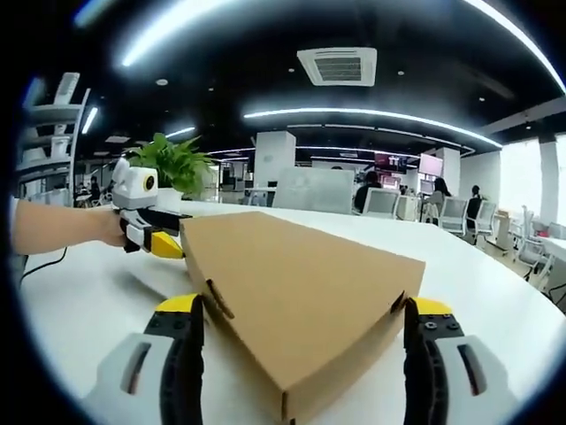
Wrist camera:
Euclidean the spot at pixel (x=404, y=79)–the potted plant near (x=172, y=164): 3.10 meters.
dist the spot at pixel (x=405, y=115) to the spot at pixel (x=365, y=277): 4.33 meters.
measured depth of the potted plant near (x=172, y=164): 0.54 meters.
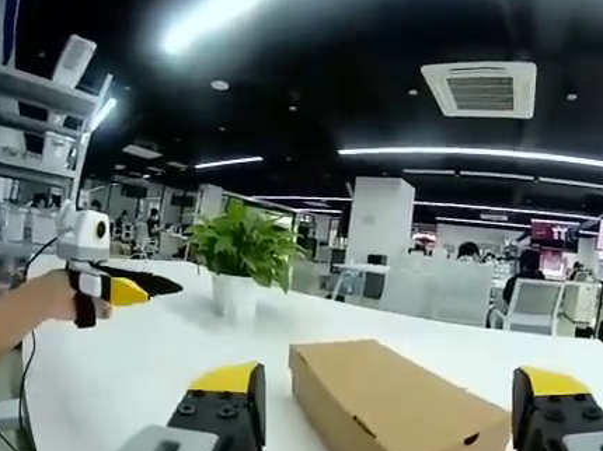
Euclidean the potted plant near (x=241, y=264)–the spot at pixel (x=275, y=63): 2.46 meters.
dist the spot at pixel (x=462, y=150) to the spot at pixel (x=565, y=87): 1.89 meters.
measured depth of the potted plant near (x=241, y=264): 0.82 meters.
